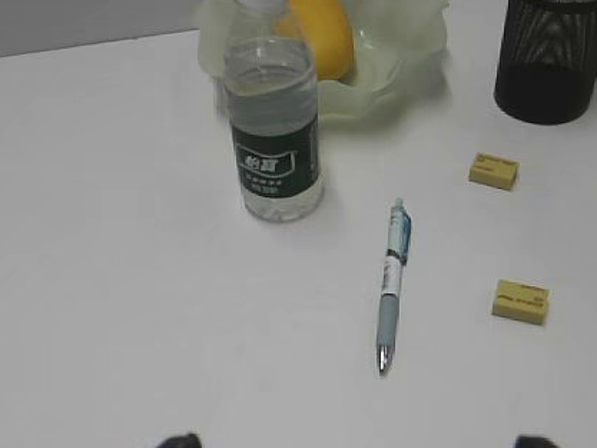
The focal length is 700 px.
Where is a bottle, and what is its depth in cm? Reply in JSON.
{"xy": [269, 65], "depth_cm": 41.4}
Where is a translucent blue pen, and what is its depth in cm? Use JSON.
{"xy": [400, 222], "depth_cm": 48.9}
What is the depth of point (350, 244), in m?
0.49
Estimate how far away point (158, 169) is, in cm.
54.7
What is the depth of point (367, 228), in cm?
49.9
